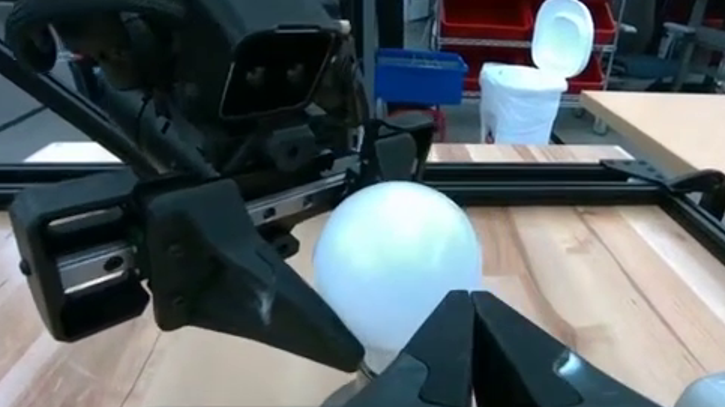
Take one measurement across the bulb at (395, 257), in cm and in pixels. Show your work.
Physical span ≈ 5.8 cm
Edge pixels: (334, 309), (456, 206)
Apparent span = √((456 - 334)² + (309 - 206)²) = 160 px
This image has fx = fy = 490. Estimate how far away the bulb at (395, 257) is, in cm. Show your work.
Depth = focal length · physical span / apparent span = 490 · 5.8 / 160 = 17.8 cm
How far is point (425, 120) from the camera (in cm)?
26.9
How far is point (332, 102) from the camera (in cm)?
23.7
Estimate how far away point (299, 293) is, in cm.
16.8
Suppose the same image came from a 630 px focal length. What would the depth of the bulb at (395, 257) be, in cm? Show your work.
Depth = focal length · physical span / apparent span = 630 · 5.8 / 160 = 22.8 cm
